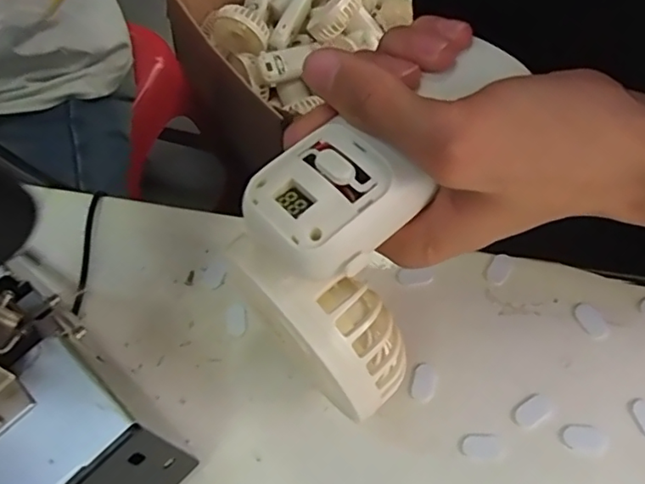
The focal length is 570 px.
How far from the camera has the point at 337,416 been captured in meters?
0.260

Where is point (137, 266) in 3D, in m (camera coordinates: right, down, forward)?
(-0.099, 0.013, 0.308)

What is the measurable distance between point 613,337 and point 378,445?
0.121 meters

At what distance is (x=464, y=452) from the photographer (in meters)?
0.247

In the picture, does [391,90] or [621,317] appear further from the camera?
[621,317]

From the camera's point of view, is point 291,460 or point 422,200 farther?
point 291,460

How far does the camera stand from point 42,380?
201 mm

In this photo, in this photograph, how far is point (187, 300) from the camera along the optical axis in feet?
0.975

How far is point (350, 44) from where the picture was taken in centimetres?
80.6

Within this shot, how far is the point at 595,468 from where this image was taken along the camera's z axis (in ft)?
0.779

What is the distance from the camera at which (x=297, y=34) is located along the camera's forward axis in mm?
884

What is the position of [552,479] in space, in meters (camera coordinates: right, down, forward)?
(0.098, 0.101, 0.238)

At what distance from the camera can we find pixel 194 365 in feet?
0.916

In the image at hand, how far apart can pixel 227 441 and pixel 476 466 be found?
111mm

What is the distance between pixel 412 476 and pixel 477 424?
0.037 meters

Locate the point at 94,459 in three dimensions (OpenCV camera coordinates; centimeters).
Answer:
(-7.3, 7.0, 18.5)

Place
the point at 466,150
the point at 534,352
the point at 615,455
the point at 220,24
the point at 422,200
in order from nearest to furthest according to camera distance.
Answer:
1. the point at 466,150
2. the point at 422,200
3. the point at 615,455
4. the point at 534,352
5. the point at 220,24

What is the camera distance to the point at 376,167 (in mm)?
181

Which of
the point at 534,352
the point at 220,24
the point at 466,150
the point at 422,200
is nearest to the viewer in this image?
the point at 466,150

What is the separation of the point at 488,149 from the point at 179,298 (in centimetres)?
19.3

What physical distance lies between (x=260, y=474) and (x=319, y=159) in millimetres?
149

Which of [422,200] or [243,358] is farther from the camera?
[243,358]

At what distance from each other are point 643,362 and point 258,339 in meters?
0.181
